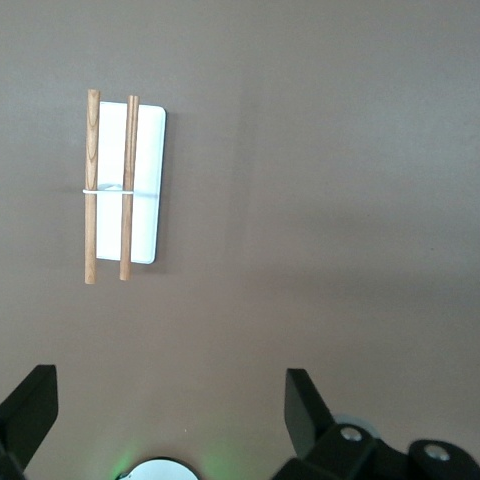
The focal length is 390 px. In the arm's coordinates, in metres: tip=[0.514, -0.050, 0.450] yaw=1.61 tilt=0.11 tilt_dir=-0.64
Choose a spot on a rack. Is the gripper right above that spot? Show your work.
Rack: pixel (123, 195)
Going straight down, the gripper lands at: (210, 233)
Gap right in the picture ≈ -0.109 m
Gap up in the picture ≈ 0.065 m
Picture right, in the arm's axes = (cos(yaw), sin(yaw)) = (cos(1.61), sin(1.61)) = (-0.039, 0.999)
Picture up, in the arm's axes = (-sin(yaw), cos(yaw)) = (-0.999, -0.039)
Move = gap right * picture right + gap up * picture up = -0.109 * (-0.039, 0.999) + 0.065 * (-0.999, -0.039) = (-0.061, -0.111) m
New position = tip + move = (0.514, -0.050) + (-0.061, -0.111) = (0.453, -0.161) m
Length of the move = sqrt((-0.061)^2 + (-0.111)^2) = 0.127 m
Lined up (within 0.02 m)? 0.127 >= 0.02, so no
